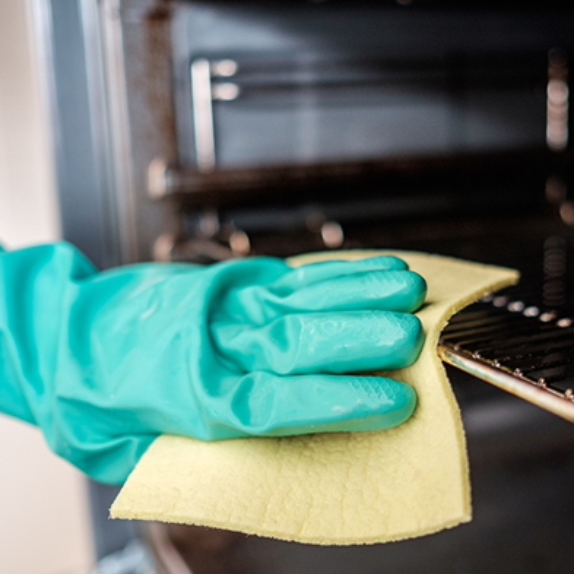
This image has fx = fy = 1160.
(1) Depth of the yellow cleaning cloth at (333, 465) from the viewer? No need to be exact. Tell me briefly.
Solution: Approximately 48 cm.
(2) The spot at pixel (358, 400) — depth? No need to be exact. Answer in a sentence.
Solution: It's about 46 cm away.
(3) What's the camera depth reading for the spot at pixel (57, 430)? No need to be exact. Tell me briefly.
Solution: Close to 56 cm.
(4) Tell me the distance from the camera to the spot at pixel (155, 348). No need to be exact. Tell me briefly.
Solution: Around 53 cm.
(5) Distance between the yellow cleaning cloth at (333, 465) and the spot at pixel (199, 291) please
No need to be exact. Answer in a sentence.
Solution: It comes to 11 cm.
(6) distance from camera to the spot at pixel (199, 291)? No need to be exact. Tell me briefly.
Solution: 53 cm, roughly.
(7) If you stretched a string from the spot at pixel (57, 430) straight to the spot at pixel (358, 400), how long would it be? No need to be exact. Tell me briefly.
Solution: Just about 18 cm.
